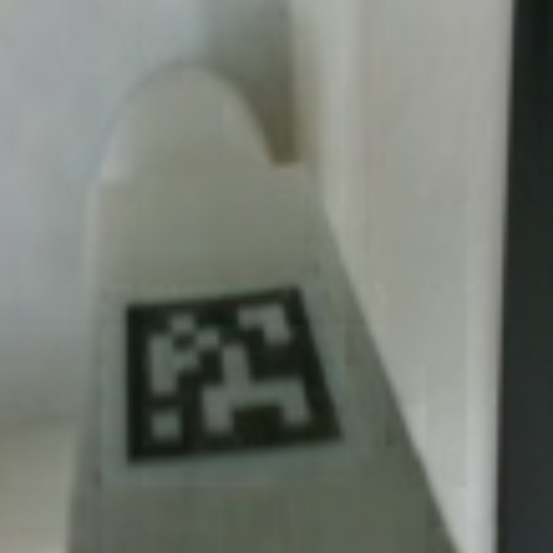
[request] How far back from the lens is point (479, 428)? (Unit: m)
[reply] about 0.13 m
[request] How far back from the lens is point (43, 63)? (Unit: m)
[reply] about 0.13 m
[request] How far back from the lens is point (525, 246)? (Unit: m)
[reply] about 0.16 m
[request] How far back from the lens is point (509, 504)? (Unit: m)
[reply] about 0.17 m
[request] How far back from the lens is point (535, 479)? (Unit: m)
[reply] about 0.17 m
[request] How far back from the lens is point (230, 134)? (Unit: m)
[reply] about 0.13 m
